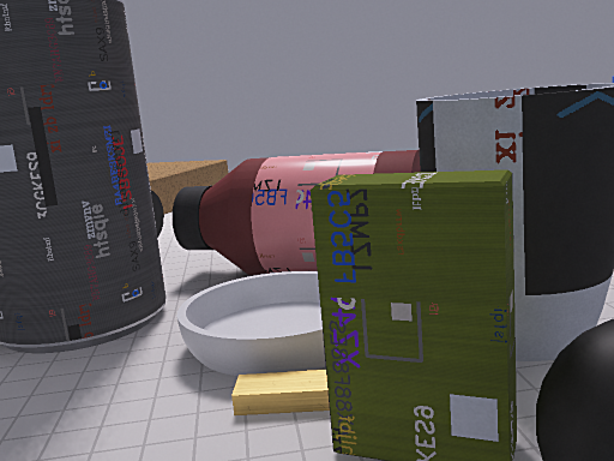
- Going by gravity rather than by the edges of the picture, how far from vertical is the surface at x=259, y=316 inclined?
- 90 degrees
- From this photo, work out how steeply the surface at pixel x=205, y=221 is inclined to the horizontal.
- 84 degrees
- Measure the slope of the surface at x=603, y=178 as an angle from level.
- 87 degrees
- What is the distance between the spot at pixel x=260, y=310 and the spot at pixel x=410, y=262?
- 12 cm
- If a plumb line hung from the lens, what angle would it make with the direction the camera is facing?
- 77 degrees
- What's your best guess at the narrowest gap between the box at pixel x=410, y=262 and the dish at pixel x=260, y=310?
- 3 cm
